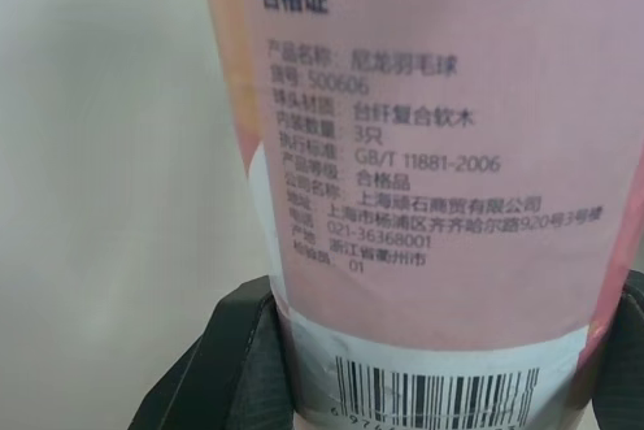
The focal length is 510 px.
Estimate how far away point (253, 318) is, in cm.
7.0
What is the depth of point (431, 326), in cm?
5.9
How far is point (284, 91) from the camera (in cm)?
5.4
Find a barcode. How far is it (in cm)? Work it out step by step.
Pixel: (434, 404)
Edge pixels: (338, 393), (530, 403)
Span in the image = √((530 - 338)² + (403 - 393)²) = 192 px
Physical span ≈ 2.6 cm
Distance from the camera = focal length · physical span / span in the image = 510 · 2.6 / 192 = 6.9 cm
